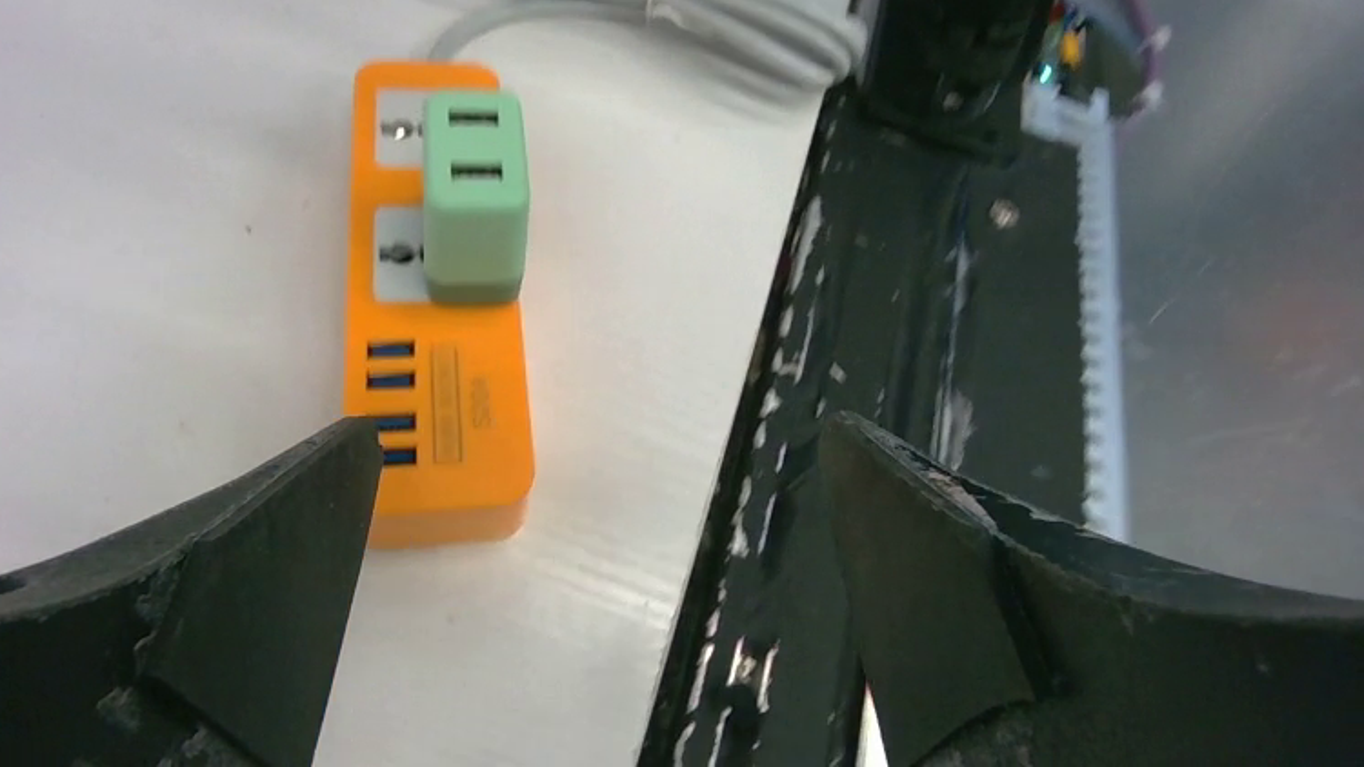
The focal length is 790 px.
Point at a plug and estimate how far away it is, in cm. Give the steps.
Pixel: (471, 120)
Opposite edges: (476, 91), (476, 304)
Apparent size = 304 − 91 = 213 px
True size ≈ 5.7 cm
Depth = focal length × true size ÷ apparent size = 790 × 5.7 ÷ 213 = 21.1 cm
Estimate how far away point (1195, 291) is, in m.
0.319
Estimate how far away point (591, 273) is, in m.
0.275
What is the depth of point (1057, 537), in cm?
8.9
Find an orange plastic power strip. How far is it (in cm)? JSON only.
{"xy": [435, 357], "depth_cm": 21.4}
